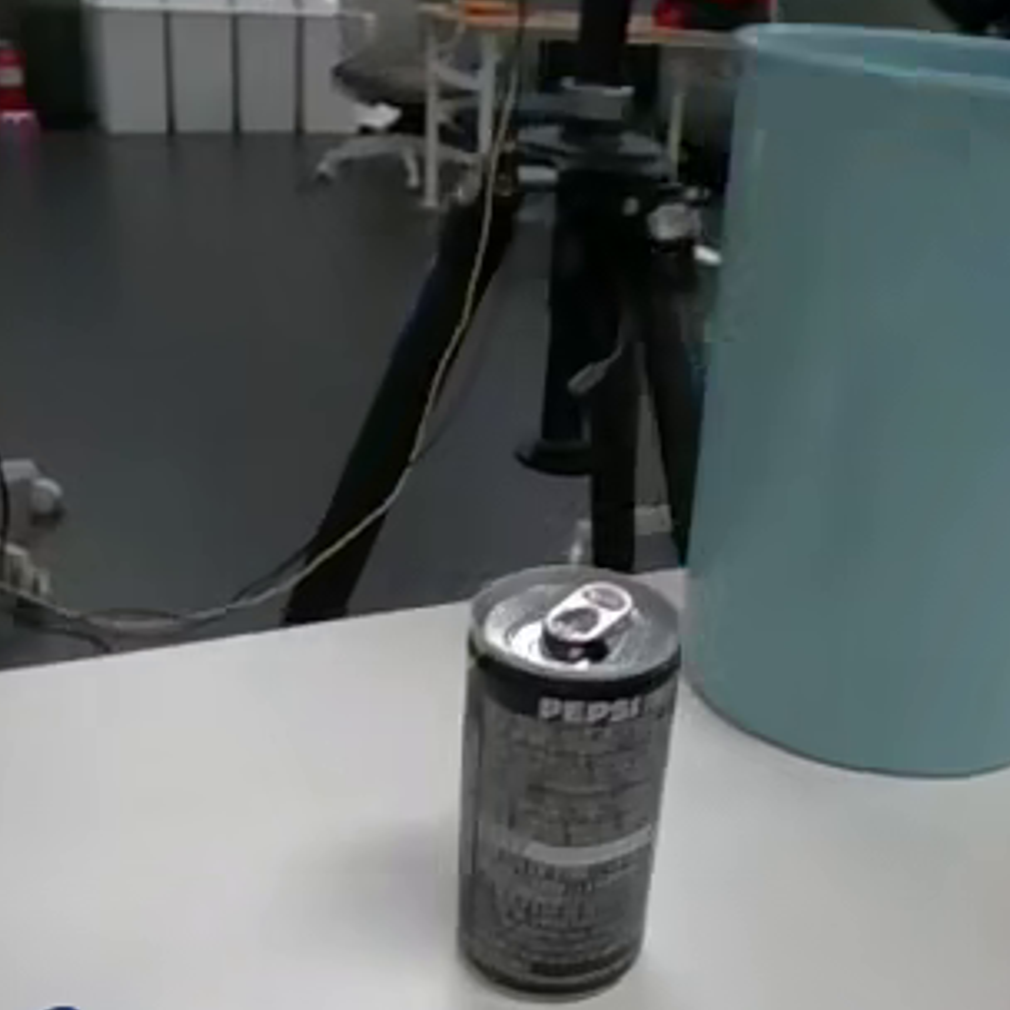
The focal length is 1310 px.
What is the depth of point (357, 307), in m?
3.87
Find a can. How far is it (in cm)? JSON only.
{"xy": [566, 709], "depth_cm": 29.9}
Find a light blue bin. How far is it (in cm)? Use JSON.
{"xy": [945, 353], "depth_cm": 37.3}
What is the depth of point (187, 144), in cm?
594.0
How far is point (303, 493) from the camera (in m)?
2.70
